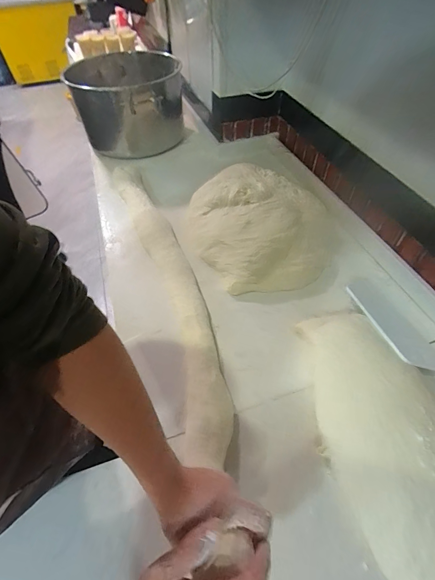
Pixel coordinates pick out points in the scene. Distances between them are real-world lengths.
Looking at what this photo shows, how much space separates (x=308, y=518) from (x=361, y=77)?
3.457ft

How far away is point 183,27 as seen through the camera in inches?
45.91

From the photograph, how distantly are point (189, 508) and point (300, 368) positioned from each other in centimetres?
33.0

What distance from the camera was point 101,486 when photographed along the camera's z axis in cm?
47.0

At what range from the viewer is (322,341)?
57.9 cm

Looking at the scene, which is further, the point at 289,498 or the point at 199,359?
the point at 199,359

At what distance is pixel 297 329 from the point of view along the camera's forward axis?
63.4 cm

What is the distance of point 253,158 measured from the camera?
1.156 metres

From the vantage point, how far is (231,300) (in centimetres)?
71.1

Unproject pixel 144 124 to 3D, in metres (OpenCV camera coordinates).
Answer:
(-0.256, -0.581, 1.042)

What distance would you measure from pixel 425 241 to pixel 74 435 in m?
0.794

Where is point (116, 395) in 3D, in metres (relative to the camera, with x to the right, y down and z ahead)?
(-0.111, 0.117, 0.328)

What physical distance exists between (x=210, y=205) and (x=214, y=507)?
2.355 ft

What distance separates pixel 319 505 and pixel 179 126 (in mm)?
1223

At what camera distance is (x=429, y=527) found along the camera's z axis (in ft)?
1.263

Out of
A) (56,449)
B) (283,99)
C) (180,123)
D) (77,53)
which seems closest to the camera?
(56,449)

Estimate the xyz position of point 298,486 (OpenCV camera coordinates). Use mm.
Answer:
(129, 312, 470)

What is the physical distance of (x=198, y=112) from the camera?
4.197 feet

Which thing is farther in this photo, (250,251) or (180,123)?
(180,123)

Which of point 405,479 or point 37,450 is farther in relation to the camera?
point 405,479

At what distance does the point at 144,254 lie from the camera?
797 mm

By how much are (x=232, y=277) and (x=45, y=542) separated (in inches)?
22.55

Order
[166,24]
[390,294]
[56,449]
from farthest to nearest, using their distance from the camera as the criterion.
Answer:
[166,24] > [390,294] > [56,449]
